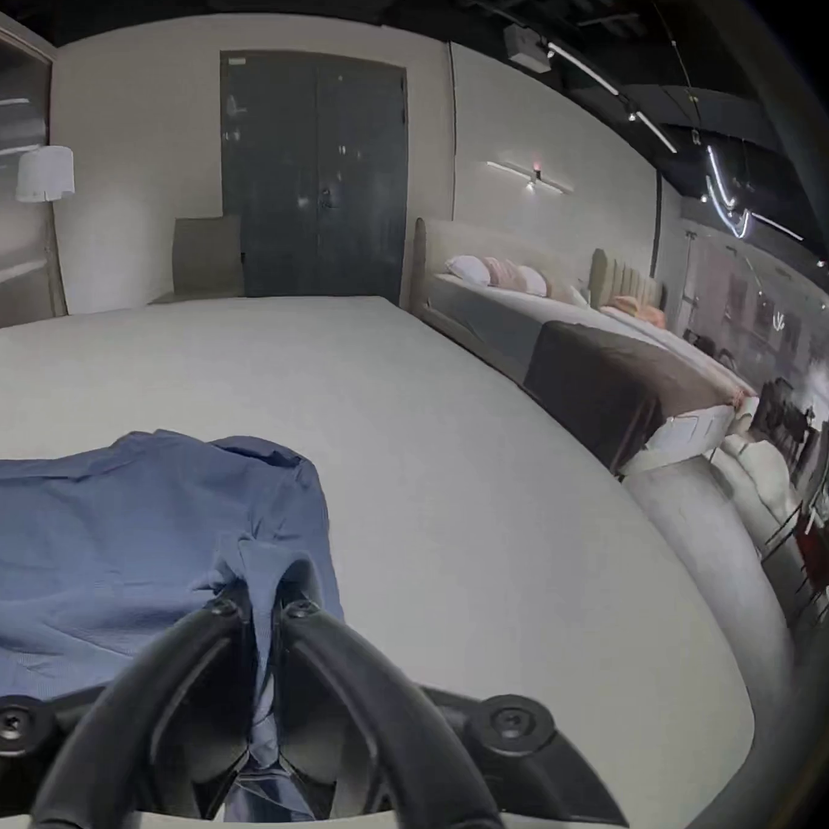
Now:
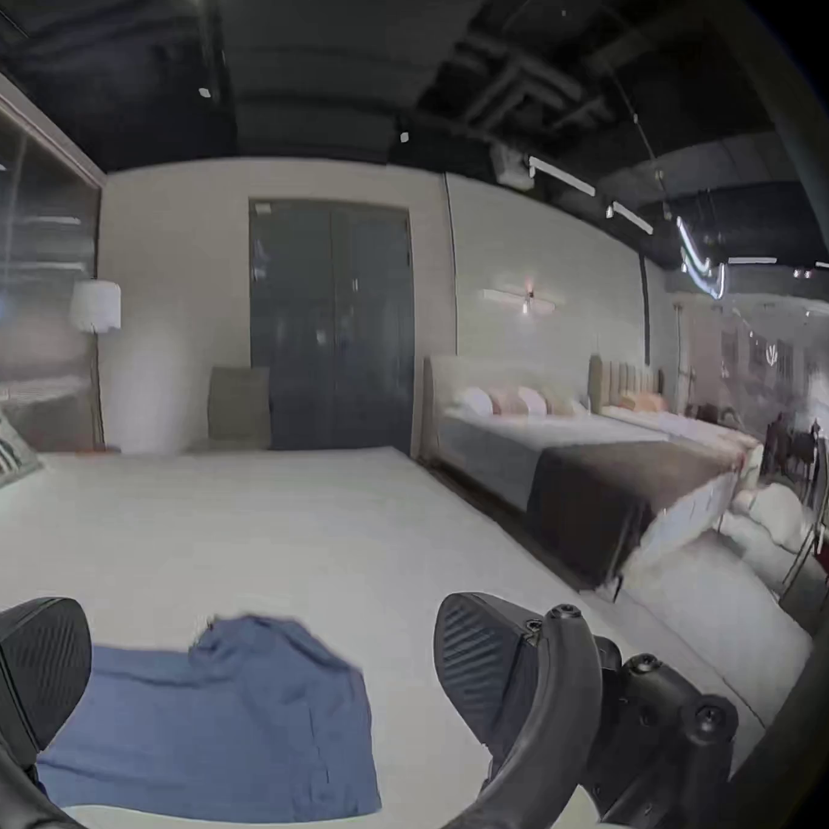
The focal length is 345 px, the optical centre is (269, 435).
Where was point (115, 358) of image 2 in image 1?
[75, 229]
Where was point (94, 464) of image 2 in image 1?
[40, 328]
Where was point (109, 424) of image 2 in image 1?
[71, 299]
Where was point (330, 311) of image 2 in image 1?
[313, 166]
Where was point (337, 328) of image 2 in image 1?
[321, 184]
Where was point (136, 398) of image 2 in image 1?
[99, 269]
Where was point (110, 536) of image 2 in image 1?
[33, 395]
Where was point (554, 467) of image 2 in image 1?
[554, 347]
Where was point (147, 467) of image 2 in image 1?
[96, 324]
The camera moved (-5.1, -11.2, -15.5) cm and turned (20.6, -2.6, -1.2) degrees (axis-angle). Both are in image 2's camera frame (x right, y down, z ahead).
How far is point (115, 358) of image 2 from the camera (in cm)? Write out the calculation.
Match in image 1: (75, 229)
Lens distortion: too large to triangulate
Depth by eye ≈ 278.0 cm
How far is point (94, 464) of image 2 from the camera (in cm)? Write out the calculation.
Match in image 1: (40, 328)
Lens distortion: too large to triangulate
Depth by eye ≈ 123.3 cm
